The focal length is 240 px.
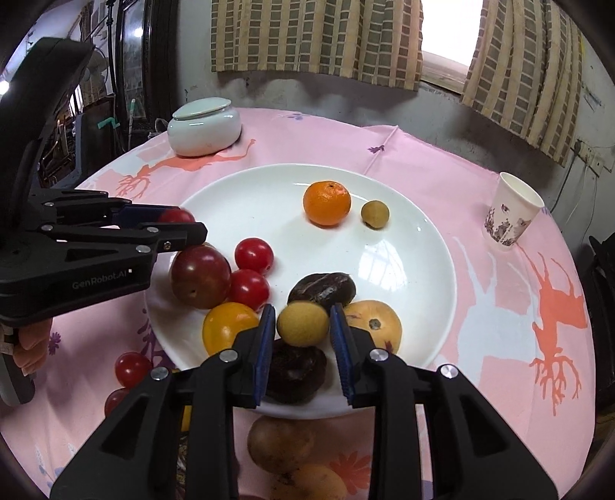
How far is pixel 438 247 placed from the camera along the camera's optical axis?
0.621ft

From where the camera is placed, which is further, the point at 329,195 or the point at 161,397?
the point at 329,195

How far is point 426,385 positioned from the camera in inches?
2.45

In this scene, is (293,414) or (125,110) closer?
(293,414)

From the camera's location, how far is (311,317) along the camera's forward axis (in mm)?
119

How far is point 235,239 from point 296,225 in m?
0.062

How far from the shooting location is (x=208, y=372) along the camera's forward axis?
67mm

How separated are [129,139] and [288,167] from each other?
5.068ft

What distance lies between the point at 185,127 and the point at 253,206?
0.216m

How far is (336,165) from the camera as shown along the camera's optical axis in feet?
1.054

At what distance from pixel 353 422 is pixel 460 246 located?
0.214 metres

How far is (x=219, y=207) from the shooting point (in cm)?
23.7

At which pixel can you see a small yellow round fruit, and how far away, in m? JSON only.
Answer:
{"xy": [302, 323], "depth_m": 0.117}

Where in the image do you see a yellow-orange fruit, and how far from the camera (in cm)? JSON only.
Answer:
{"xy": [226, 327], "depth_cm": 12.1}

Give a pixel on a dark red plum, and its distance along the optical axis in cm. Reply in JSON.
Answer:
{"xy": [200, 276], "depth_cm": 12.4}

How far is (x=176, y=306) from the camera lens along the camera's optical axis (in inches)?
5.99

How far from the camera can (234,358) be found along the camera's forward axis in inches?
3.00

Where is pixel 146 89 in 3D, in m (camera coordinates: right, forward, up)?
(-0.880, 0.858, 0.901)

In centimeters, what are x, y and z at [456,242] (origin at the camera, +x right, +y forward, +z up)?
(17.4, 23.1, 1.0)

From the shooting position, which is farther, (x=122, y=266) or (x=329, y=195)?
(x=329, y=195)

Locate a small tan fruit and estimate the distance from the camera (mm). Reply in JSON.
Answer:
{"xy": [374, 213], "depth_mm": 226}
